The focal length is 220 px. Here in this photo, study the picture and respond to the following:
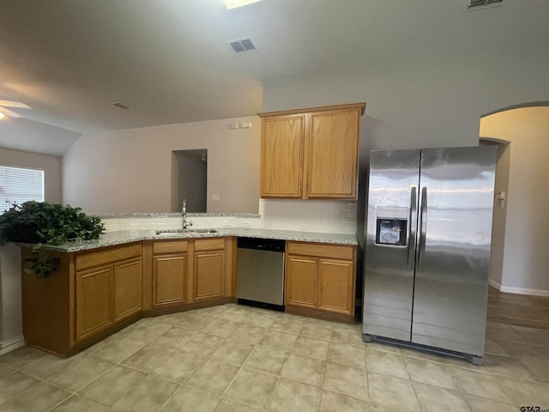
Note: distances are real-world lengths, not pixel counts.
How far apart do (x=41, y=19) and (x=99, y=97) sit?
186cm

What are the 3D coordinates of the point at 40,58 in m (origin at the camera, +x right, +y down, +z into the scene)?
(-2.77, -1.74, 2.65)

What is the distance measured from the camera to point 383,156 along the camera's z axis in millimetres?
2055

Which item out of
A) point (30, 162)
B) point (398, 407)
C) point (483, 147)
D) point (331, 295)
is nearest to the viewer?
point (398, 407)

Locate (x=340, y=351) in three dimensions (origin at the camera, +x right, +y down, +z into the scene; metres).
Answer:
(0.59, 1.28, 1.97)

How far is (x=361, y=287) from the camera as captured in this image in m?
2.76

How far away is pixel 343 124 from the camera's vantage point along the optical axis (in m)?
2.55

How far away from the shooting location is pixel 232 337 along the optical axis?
2127 millimetres

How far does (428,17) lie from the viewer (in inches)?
75.6

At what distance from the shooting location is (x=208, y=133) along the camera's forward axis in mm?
4715

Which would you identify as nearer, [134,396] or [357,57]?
[134,396]

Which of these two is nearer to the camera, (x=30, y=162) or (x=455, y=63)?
(x=455, y=63)

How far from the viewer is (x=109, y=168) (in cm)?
552

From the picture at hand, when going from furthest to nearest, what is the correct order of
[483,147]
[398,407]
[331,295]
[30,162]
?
[30,162] → [331,295] → [483,147] → [398,407]

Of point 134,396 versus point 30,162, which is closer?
point 134,396

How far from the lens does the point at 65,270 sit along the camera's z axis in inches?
69.6

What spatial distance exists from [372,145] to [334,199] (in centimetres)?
85

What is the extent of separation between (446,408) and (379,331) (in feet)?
2.26

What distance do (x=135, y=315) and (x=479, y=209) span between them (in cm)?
339

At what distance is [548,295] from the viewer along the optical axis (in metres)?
3.27

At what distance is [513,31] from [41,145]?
342 inches

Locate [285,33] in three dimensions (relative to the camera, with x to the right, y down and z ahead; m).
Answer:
(0.10, -1.65, 2.15)

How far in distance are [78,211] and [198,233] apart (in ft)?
3.79
